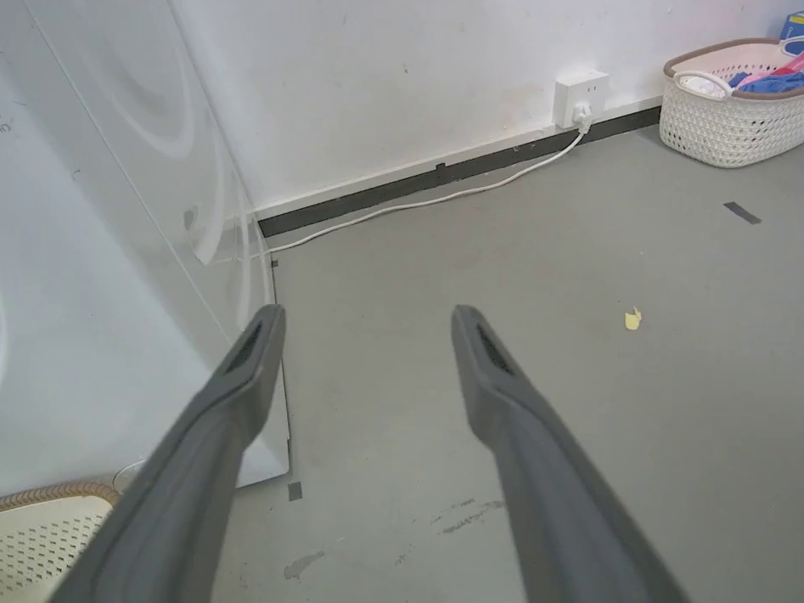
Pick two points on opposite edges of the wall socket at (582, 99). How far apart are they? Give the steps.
True size ≈ 10.0 cm
Opposite edges: (554, 98), (605, 100)
Apparent size = √((605 − 554)² + (100 − 98)²) = 51 px
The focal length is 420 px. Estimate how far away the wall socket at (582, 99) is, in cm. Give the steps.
Distance = focal length × true size ÷ apparent size = 420 × 10.0 ÷ 51 = 82.4 cm
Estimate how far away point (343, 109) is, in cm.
75.4
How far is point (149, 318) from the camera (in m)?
0.287
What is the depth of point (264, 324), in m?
0.101
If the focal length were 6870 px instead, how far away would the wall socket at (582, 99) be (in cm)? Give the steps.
Distance = focal length × true size ÷ apparent size = 6870 × 10.0 ÷ 51 = 1347.1 cm
